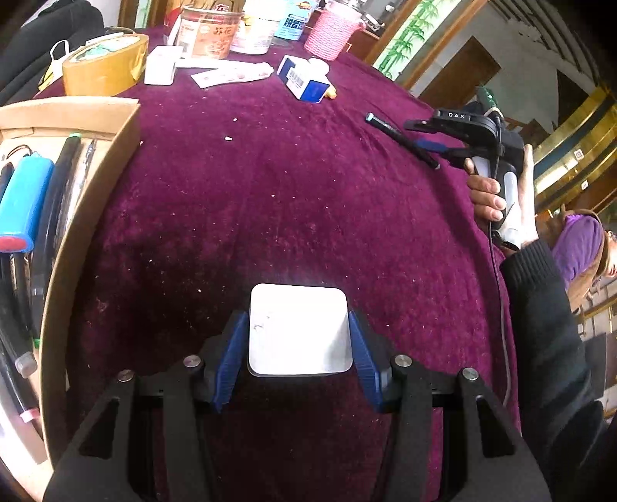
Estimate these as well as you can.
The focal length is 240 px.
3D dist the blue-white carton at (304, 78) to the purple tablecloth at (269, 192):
18 cm
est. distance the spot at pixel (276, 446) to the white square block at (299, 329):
7 cm
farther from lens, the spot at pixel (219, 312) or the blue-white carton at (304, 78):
The blue-white carton at (304, 78)
